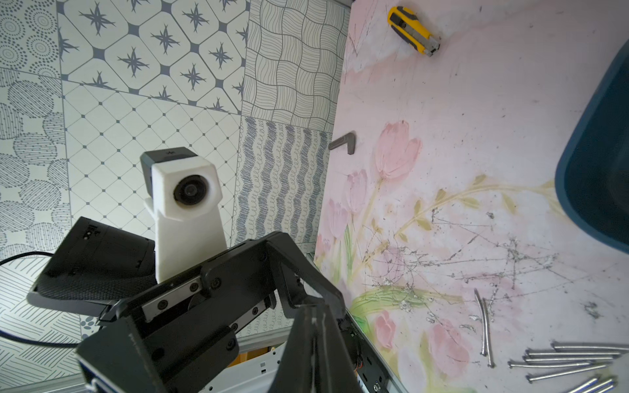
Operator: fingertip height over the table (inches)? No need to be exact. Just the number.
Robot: 11
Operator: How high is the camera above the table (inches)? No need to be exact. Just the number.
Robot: 13
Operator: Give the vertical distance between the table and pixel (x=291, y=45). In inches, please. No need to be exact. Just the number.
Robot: 5
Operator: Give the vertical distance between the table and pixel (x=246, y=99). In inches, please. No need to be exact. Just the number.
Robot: 9
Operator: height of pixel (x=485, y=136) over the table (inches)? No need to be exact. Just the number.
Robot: 0
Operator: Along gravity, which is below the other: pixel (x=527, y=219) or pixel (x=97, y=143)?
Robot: pixel (x=527, y=219)
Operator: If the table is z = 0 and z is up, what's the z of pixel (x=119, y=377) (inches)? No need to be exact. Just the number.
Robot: 14
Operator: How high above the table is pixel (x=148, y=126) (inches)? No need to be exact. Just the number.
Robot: 18
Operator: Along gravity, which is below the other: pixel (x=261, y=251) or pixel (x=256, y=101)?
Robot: pixel (x=256, y=101)
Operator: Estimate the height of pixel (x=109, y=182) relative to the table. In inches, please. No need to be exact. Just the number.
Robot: 21
